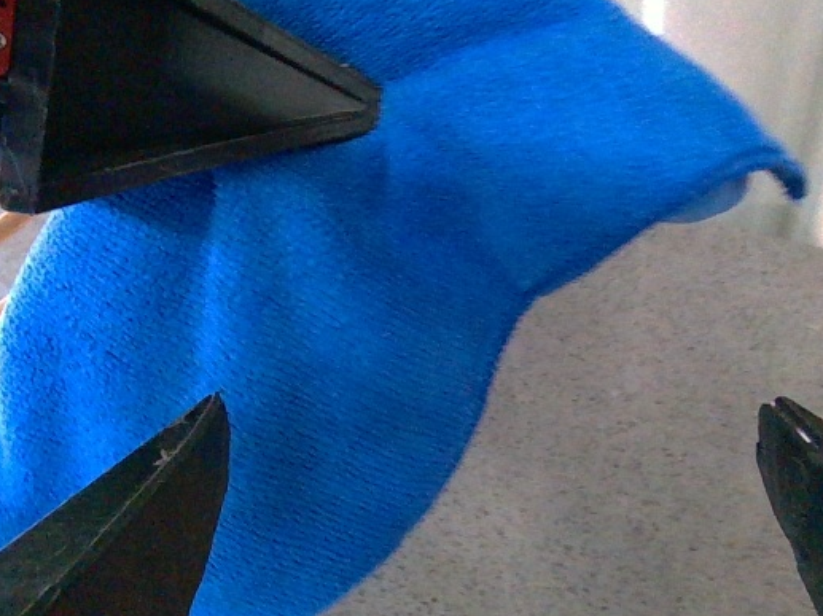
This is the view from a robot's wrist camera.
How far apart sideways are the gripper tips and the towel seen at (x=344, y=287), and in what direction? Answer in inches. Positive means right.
-1.1
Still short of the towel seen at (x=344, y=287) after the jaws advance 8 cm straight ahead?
No
